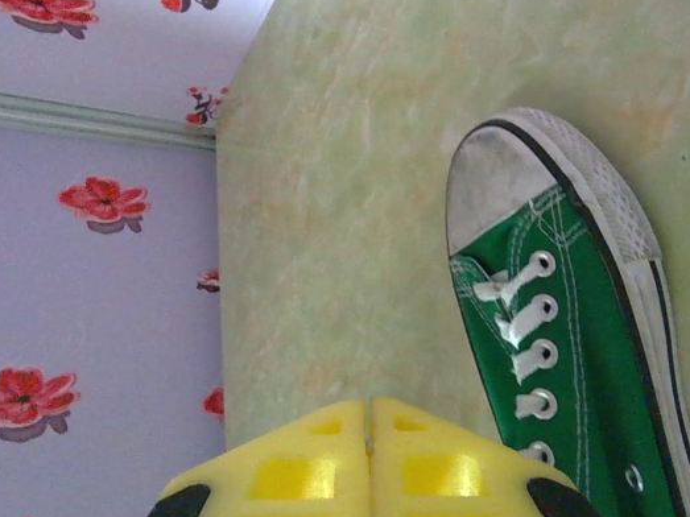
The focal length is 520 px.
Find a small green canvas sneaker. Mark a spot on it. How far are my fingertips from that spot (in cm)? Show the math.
Where the fingertips would meet: pixel (368, 426), depth ≈ 9.3 cm
Small green canvas sneaker: pixel (556, 260), depth ≈ 19.1 cm
Forward = object depth - fingertip depth = 19.1 - 9.3 = 9.8 cm
Right of the fingertips ≈ 7.2 cm
Down from the fingertips ≈ -2.3 cm
Distance = √(forward² + right² + down²) = √(9.8² + 7.2² + (-2.3)²) = 12.4 cm
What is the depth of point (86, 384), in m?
0.651
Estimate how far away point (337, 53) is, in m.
0.438
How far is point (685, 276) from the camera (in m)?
0.184
